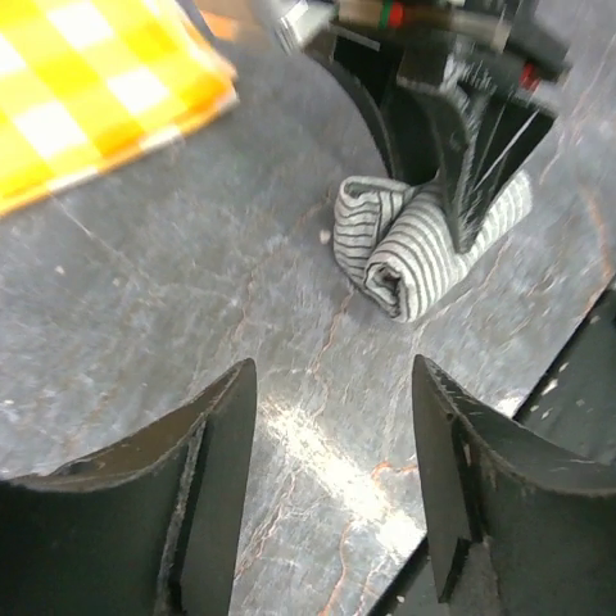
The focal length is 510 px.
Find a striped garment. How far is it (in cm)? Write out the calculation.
Location: (394, 253)
Opposite edges: (431, 185), (435, 303)
Size in the image = √((435 - 431)² + (303 - 185)²) = 118 px
Actual size ≈ 5.9 cm
Distance from the camera = focal length · actual size / size in the image = 510 · 5.9 / 118 = 25.5 cm
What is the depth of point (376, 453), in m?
0.26
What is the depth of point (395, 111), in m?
0.22
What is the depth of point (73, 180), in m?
0.25
